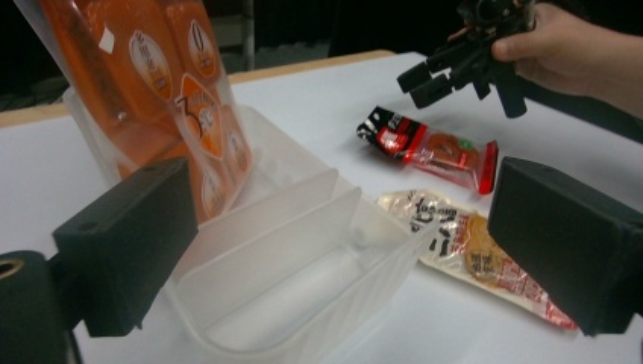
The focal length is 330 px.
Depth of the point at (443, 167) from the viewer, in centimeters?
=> 34.6 cm.
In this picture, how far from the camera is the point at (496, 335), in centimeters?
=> 22.0 cm.
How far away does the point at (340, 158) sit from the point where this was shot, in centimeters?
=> 35.9 cm.
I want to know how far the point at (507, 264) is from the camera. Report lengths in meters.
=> 0.247 m.
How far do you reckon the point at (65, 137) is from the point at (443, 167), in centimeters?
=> 39.0 cm.
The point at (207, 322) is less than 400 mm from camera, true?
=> Yes.
